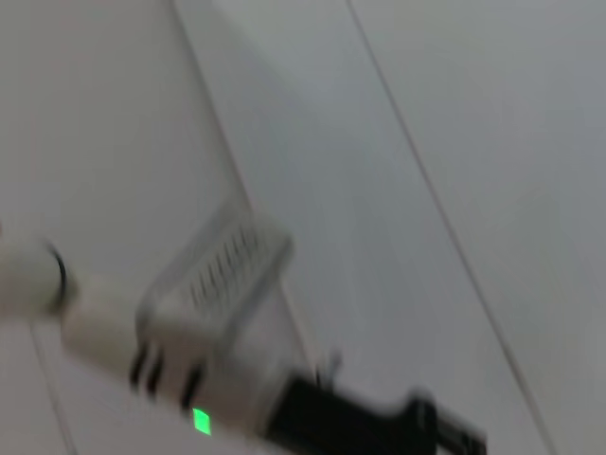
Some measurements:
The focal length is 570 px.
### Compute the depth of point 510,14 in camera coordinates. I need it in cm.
62.7

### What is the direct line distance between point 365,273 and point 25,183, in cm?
48.7

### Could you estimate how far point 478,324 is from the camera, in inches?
26.5

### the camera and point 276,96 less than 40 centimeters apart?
No

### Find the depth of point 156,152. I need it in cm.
86.8

